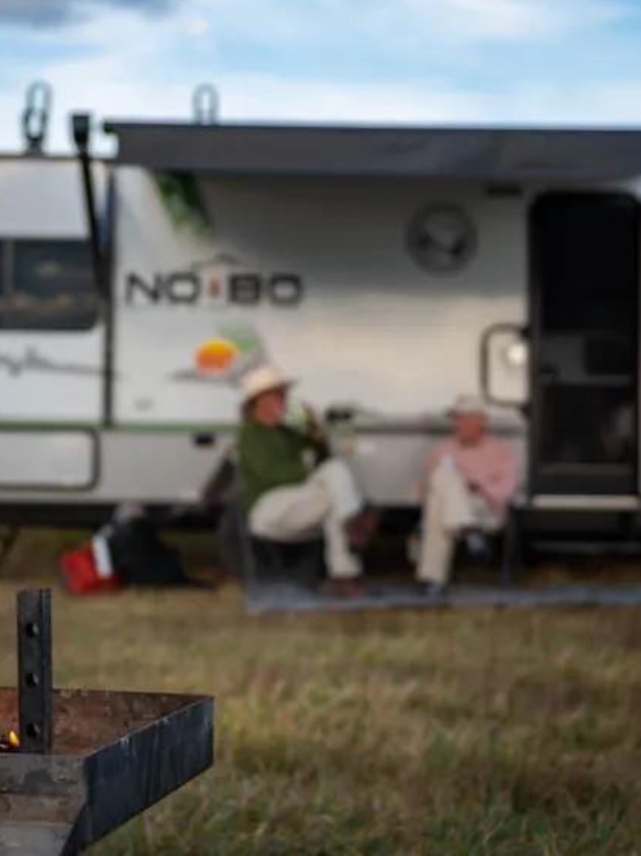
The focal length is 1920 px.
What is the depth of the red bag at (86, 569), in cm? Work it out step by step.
Endpoints: (61, 577), (114, 577)
Actual size ≈ 27.9 cm
Apparent size = 114 - 61 = 53 px
Depth = focal length × actual size / apparent size = 1920 × 27.9 / 53 = 1010.7 cm
